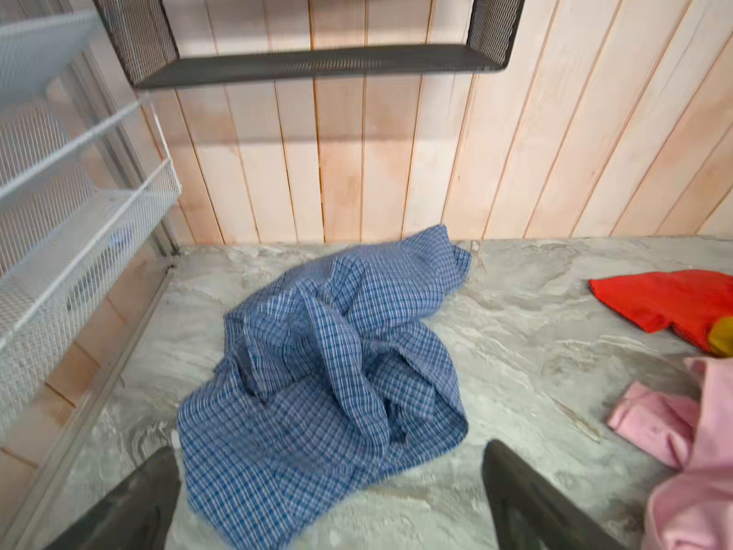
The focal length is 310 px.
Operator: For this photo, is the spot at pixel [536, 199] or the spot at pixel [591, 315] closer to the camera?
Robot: the spot at pixel [591, 315]
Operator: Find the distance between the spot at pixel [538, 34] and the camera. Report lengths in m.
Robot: approximately 0.395 m
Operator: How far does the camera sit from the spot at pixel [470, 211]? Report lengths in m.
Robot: approximately 0.536 m
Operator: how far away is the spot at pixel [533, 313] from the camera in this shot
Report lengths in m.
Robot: approximately 0.429 m
